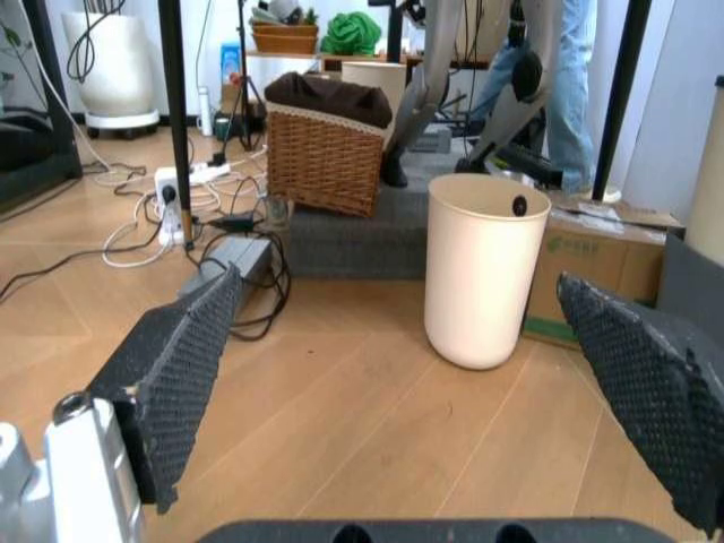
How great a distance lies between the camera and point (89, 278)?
0.950 metres

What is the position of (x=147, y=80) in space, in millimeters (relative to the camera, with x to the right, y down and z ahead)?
(-1310, -885, 2239)

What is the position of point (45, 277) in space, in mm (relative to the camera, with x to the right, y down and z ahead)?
(-824, 12, 947)

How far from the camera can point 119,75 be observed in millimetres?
2065

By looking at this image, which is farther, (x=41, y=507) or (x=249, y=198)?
(x=249, y=198)

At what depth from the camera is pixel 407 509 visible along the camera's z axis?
1.713 feet

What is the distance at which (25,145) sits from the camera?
4.982 ft

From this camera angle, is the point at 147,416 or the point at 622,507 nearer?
the point at 147,416

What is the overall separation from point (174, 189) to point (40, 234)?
469 mm

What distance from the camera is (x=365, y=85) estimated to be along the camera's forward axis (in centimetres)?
131.2

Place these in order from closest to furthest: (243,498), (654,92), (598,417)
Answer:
(243,498)
(598,417)
(654,92)

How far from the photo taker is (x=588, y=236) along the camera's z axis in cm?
71.9

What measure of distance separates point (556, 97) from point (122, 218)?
1688 millimetres

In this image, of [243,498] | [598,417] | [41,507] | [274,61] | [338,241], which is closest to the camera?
[41,507]

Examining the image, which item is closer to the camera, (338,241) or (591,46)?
(338,241)

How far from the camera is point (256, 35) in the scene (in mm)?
2163

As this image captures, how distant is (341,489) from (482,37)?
2.321m

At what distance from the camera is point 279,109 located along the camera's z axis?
909mm

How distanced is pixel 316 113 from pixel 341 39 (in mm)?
1484

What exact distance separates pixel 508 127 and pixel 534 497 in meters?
0.871

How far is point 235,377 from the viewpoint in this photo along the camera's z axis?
2.301 ft

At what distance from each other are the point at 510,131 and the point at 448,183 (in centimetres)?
50.8

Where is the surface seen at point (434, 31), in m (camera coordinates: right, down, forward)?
(0.196, -0.468, 0.944)
